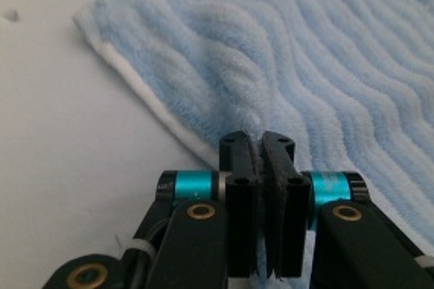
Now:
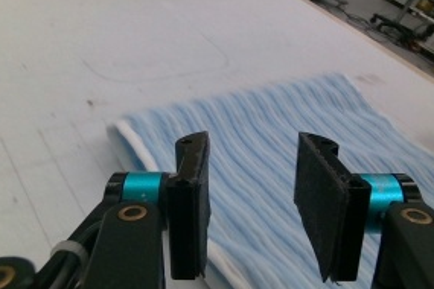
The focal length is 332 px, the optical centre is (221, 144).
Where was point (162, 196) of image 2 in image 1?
on the gripper
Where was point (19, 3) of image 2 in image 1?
[79, 7]
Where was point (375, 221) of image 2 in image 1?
on the gripper
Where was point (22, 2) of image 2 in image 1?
[84, 2]
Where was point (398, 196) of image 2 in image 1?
on the gripper
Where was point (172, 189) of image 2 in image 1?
on the gripper
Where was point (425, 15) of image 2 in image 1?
out of view
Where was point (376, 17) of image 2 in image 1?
out of view
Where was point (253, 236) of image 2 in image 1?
out of view
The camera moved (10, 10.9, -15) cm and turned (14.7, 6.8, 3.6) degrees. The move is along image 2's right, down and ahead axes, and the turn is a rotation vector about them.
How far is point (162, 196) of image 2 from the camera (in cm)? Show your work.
Match in image 1: it moves with the camera, so can't triangulate
Depth ~ 7.9 cm
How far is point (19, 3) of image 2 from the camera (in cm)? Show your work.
Match in image 1: (79, 7)
Lens distortion: small
Without the rotation = (79, 7) rotated by (-14.7, -6.8, -3.6) degrees = (35, 104)
Disparity in y = 104 - 3 = 101 px
Pixels from centre = 104 - 144 = -40 px
Depth = (focal length * move down - pixels from centre * move ahead) / disparity = (332 * 10.9 - (-40) * (-15)) / 101 = (3618.8 - 600) / 101 = 3018.8 / 101 = 29.9 cm
